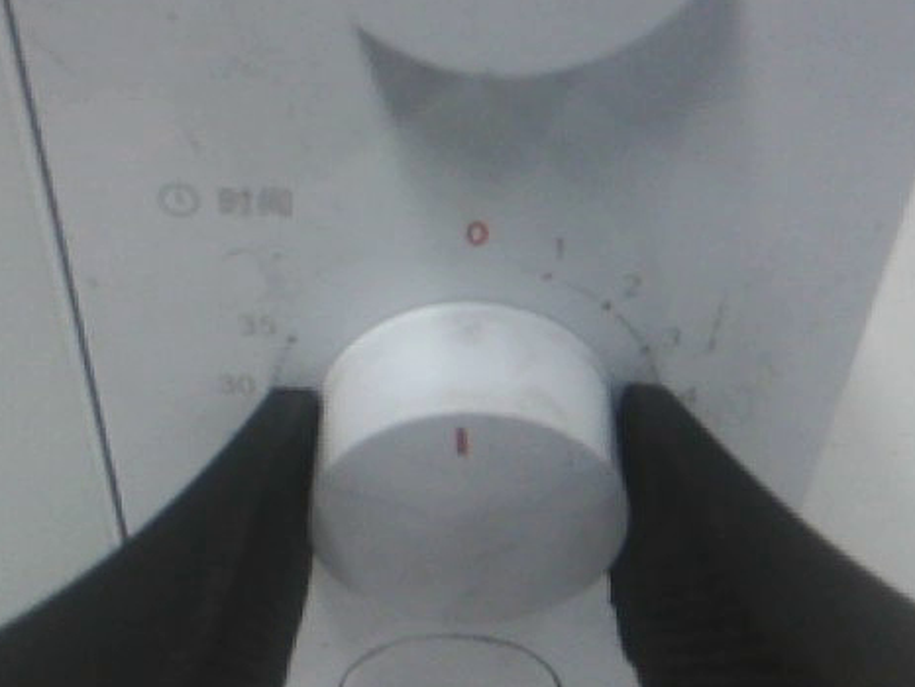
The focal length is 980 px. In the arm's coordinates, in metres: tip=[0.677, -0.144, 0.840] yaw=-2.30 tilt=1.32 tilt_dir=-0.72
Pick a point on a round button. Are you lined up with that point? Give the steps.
Round button: pixel (448, 682)
Going straight down, the gripper lands at: (458, 455)
Error right in the image ≈ 0.000 m
Error up in the image ≈ 0.003 m
Image right, in the arm's axes = (cos(yaw), sin(yaw)) = (cos(-2.30), sin(-2.30)) = (-0.666, -0.746)
Image up, in the arm's axes = (-sin(yaw), cos(yaw)) = (0.746, -0.666)
Move = error right × image right + error up × image up = 0.000 × (-0.666, -0.746) + 0.003 × (0.746, -0.666) = (0.002, -0.002) m
Target = tip + move = (0.677, -0.144) + (0.002, -0.002) = (0.679, -0.146) m
Distance to move = √(0.002² + (-0.002)²) = 0.003 m
Lined up (within 0.02 m)? 0.003 < 0.02, so yes
